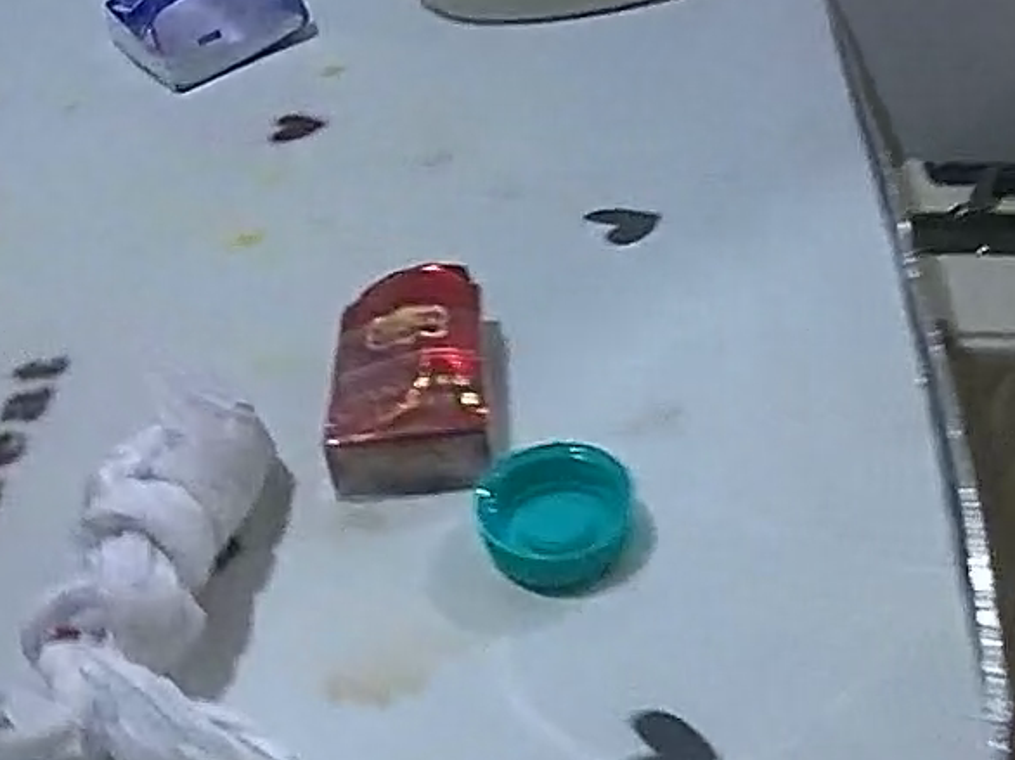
Is the red box located at (407, 400) narrow enough relative to a 0.9 inches gripper opening?
no
If the knotted white plastic bag located at (109, 643) stays put, which way does the red box located at (407, 400) go to reach it, right or left?
left
in the photo, does the knotted white plastic bag located at (109, 643) have to go down or up to get to the red box located at (407, 400)?
up
